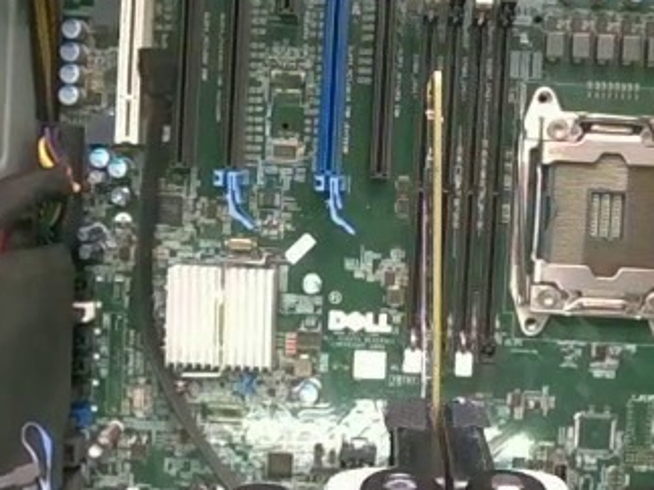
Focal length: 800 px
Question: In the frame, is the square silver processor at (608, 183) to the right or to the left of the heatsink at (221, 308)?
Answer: right

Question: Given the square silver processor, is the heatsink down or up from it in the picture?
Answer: down

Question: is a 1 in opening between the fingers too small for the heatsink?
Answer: yes

